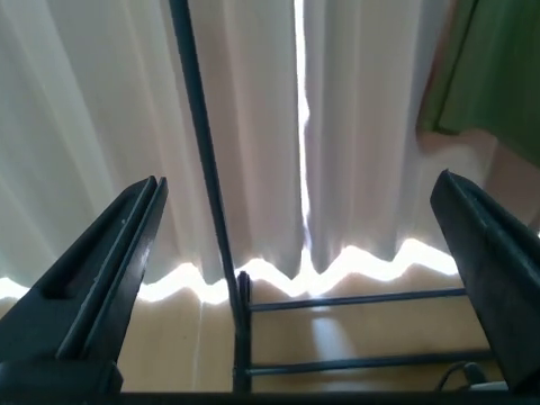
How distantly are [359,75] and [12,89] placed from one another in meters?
0.645

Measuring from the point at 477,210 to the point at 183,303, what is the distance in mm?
948

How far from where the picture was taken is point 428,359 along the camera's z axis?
0.788 m

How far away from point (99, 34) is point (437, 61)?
23.08 inches

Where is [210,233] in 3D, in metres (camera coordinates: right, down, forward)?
(-0.143, 0.075, 0.876)

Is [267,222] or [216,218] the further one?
[267,222]

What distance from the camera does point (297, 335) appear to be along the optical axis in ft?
2.840

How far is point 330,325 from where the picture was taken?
2.875 ft

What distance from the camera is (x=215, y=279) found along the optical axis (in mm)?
976

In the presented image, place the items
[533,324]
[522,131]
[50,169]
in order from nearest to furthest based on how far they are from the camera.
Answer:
[533,324]
[522,131]
[50,169]

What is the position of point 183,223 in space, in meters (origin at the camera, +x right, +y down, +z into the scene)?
(-0.205, 0.050, 0.863)

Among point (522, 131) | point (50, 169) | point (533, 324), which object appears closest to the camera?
point (533, 324)

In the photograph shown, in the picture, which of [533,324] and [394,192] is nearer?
[533,324]

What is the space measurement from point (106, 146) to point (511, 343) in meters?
0.731

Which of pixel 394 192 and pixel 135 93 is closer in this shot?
pixel 135 93

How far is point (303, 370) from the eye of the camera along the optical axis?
799mm

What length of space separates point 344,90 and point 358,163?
0.180m

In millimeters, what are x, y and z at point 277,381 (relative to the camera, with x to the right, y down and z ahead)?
(15, 393, 789)

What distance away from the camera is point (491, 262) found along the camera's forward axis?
11.9 cm

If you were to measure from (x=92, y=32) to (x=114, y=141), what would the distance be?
200 millimetres

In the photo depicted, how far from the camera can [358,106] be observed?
0.729 m

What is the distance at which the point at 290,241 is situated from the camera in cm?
90.4

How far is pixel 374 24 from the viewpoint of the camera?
0.627 meters
